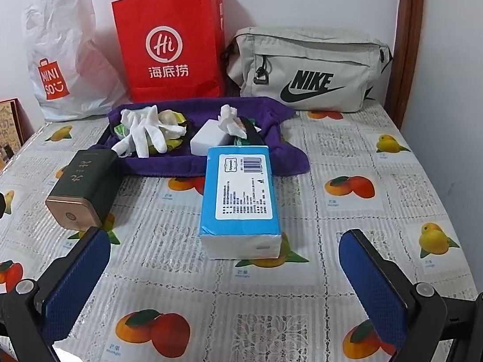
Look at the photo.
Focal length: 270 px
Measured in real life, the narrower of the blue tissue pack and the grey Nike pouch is the blue tissue pack.
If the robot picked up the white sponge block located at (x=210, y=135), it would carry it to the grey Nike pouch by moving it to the right in the frame.
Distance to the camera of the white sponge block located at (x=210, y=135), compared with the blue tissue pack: farther.
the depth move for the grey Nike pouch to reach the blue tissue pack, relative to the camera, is closer
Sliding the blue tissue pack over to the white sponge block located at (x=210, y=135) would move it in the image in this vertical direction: up.
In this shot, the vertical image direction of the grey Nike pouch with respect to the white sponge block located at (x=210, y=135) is up.
